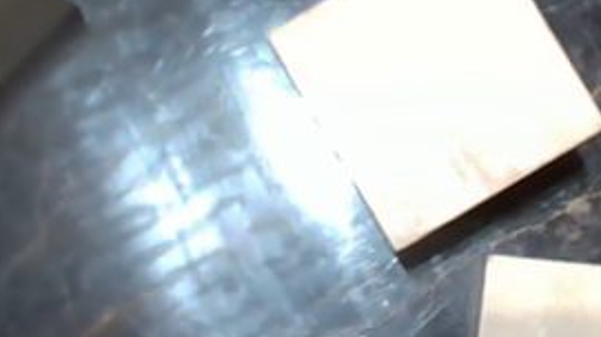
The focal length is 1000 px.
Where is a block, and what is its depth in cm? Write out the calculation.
Location: (424, 58)
Edges: (333, 143), (542, 18)
Size in pixels = sqrt((542 - 333)^2 + (143 - 18)^2) = 244 px
Real size ≈ 5.7 cm
Depth = focal length * real size / size in pixels = 1000 * 5.7 / 244 = 23.4 cm
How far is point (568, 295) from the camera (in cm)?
23.3
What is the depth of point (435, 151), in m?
0.236
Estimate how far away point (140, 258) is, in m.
0.288
